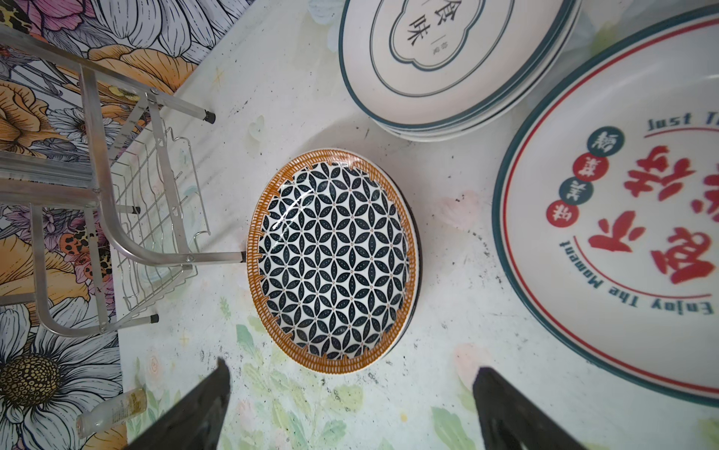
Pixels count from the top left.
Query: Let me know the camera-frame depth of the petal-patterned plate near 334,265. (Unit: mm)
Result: 277 millimetres
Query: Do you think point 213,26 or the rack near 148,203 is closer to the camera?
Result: Point 213,26
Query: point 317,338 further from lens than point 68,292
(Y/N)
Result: N
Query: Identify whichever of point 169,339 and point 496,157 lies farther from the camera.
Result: Point 169,339
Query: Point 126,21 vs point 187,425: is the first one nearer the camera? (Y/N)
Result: N
